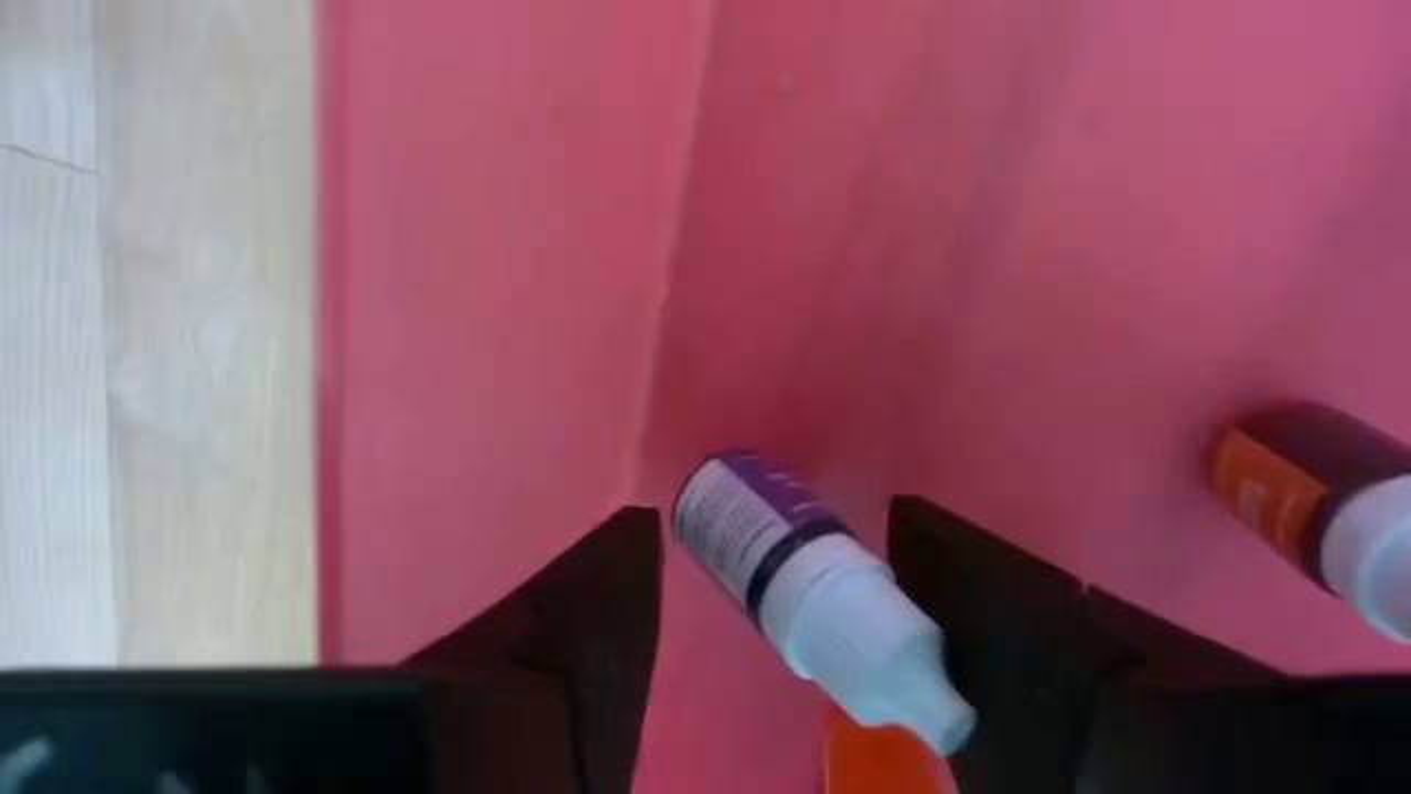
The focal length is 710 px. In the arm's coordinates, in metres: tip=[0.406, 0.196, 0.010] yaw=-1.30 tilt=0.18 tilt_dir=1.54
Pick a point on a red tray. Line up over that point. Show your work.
Red tray: pixel (488, 287)
Where the gripper would land: (776, 522)
Gap right in the picture ≈ -0.042 m
Gap up in the picture ≈ 0.035 m
Picture right, in the arm's axes = (cos(yaw), sin(yaw)) = (cos(-1.30), sin(-1.30)) = (0.267, -0.964)
Picture up, in the arm's axes = (-sin(yaw), cos(yaw)) = (0.964, 0.267)
Move = gap right · picture right + gap up · picture up = -0.042 · (0.267, -0.964) + 0.035 · (0.964, 0.267) = (0.023, 0.050) m
New position = tip + move = (0.406, 0.196) + (0.023, 0.050) = (0.429, 0.246) m
Length of the move = √(0.023² + 0.050²) = 0.055 m
Lined up already (within 0.02 m)? 0.055 ≥ 0.02, so no
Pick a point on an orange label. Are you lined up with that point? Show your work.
Orange label: pixel (1312, 497)
Where the gripper would land: (776, 522)
Gap right in the picture ≈ 0.064 m
Gap up in the picture ≈ 0.014 m
Picture right, in the arm's axes = (cos(yaw), sin(yaw)) = (cos(-1.30), sin(-1.30)) = (0.267, -0.964)
Picture up, in the arm's axes = (-sin(yaw), cos(yaw)) = (0.964, 0.267)
Move = gap right · picture right + gap up · picture up = 0.064 · (0.267, -0.964) + 0.014 · (0.964, 0.267) = (0.031, -0.058) m
New position = tip + move = (0.406, 0.196) + (0.031, -0.058) = (0.437, 0.138) m
Length of the move = √(0.031² + (-0.058)²) = 0.066 m
Lined up (within 0.02 m)? 0.066 ≥ 0.02, so no
